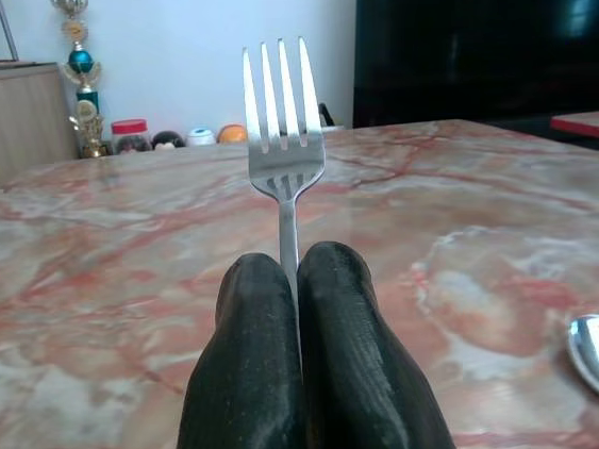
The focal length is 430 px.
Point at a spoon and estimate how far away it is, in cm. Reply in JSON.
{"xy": [583, 331], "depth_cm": 23.3}
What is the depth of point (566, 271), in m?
0.327
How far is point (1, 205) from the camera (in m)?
0.601
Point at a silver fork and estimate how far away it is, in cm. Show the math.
Location: (287, 164)
Edge pixels: (250, 177), (321, 173)
Size in pixels = sqrt((321 - 250)^2 + (177 - 173)^2) = 71 px
True size: about 2.2 cm
Distance from the camera = focal length * true size / size in pixels = 430 * 2.2 / 71 = 13.3 cm
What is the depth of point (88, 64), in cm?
124.3
